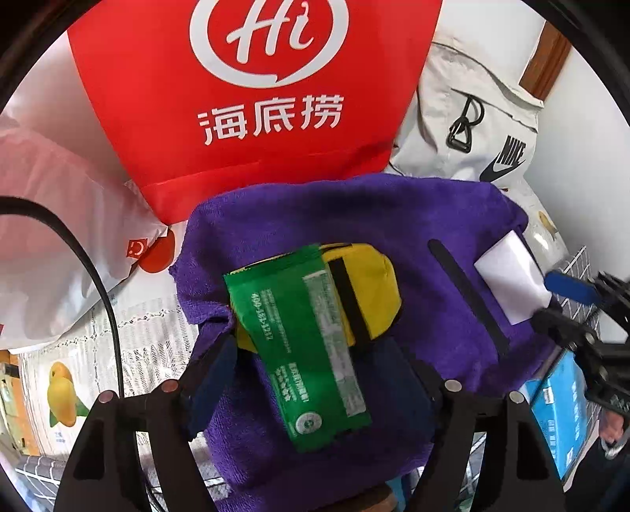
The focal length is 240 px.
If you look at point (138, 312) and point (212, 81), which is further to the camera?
point (138, 312)

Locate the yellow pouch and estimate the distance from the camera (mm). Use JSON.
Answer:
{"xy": [370, 288], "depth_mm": 155}

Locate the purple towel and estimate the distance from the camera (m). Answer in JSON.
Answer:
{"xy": [315, 213], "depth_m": 0.191}

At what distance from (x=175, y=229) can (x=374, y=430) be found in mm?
231

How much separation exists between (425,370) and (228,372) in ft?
0.27

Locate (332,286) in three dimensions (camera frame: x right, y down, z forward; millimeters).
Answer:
(12, 7, 136)

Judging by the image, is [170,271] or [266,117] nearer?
[266,117]

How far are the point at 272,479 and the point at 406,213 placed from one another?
237 millimetres

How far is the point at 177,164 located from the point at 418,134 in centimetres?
22.0

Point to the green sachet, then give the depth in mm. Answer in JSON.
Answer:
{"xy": [301, 343], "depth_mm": 130}

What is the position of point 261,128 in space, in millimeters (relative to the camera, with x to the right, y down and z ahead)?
(-33, -97, 138)

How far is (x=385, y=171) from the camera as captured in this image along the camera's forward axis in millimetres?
254

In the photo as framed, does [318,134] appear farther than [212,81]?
Yes

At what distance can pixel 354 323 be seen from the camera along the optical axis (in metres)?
0.15

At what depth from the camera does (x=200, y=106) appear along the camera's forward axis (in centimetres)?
10.7

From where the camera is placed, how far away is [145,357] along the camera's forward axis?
5.81 inches

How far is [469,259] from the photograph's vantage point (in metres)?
0.21

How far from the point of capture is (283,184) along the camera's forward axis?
0.18 m

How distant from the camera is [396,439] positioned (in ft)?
0.41

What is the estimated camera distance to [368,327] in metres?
0.15
